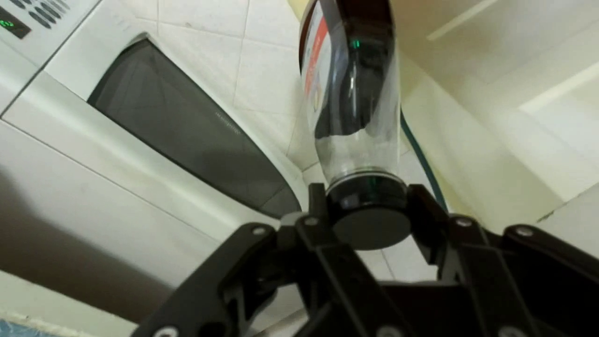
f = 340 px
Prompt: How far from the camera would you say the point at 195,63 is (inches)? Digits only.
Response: 18.9

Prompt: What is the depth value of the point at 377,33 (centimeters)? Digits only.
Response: 17.5

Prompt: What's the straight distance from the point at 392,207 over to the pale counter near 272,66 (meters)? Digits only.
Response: 0.403

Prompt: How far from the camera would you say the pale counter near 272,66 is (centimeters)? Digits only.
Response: 50.3

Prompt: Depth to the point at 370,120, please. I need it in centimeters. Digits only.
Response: 17.0

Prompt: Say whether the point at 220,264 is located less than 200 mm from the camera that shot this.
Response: yes

